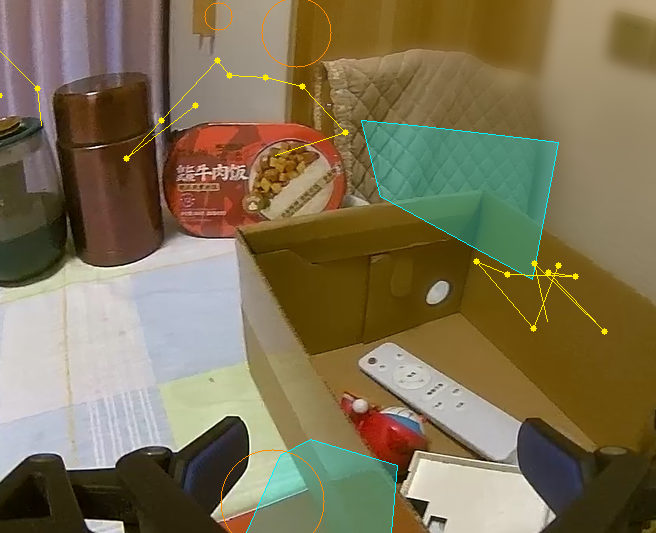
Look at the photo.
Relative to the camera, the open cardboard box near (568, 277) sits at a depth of 13.3 inches.
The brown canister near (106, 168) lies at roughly 18.9 inches from the camera.
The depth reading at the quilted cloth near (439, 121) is 28.3 inches.
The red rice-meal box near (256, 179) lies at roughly 22.2 inches from the camera.
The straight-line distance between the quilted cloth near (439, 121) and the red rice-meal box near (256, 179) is 12.3 inches.
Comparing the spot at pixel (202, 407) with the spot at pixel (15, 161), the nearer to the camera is the spot at pixel (202, 407).
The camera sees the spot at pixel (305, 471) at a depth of 11.9 inches.
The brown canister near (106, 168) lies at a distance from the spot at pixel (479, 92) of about 21.6 inches.
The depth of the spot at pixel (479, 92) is 28.9 inches.
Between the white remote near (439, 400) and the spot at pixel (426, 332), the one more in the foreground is the white remote near (439, 400).
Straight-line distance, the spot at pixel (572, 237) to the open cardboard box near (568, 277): 24.0 inches.
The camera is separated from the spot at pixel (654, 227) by 28.2 inches.
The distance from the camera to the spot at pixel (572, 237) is 34.5 inches.
